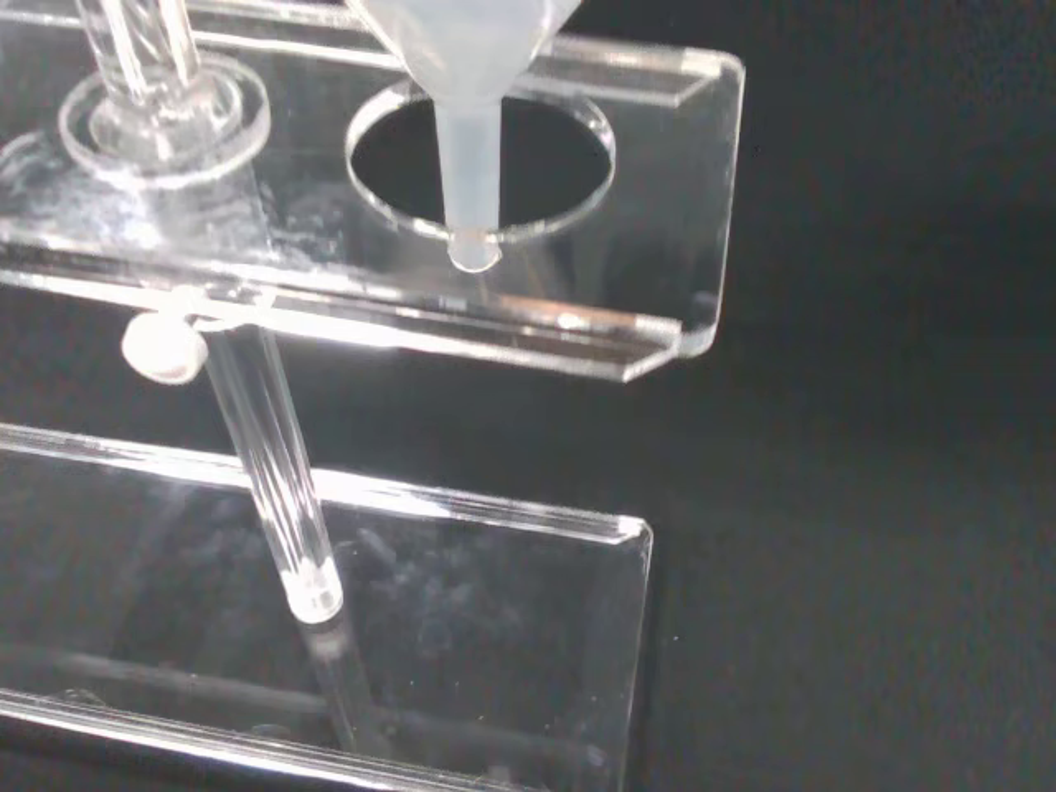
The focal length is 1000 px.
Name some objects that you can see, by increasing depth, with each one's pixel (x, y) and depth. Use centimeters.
clear acrylic rack: [231, 177], 16.8 cm
clear glass tube: [146, 55], 17.0 cm
clear glass tube: [245, 365], 21.8 cm

